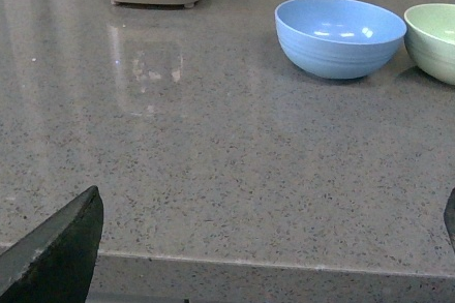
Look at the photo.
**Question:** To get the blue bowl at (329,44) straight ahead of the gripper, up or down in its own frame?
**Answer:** Move the gripper down.

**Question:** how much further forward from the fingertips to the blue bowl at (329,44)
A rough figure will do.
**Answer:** Something like 27 cm.

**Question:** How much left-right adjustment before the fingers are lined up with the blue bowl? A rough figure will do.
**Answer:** For the blue bowl: 8 cm right.

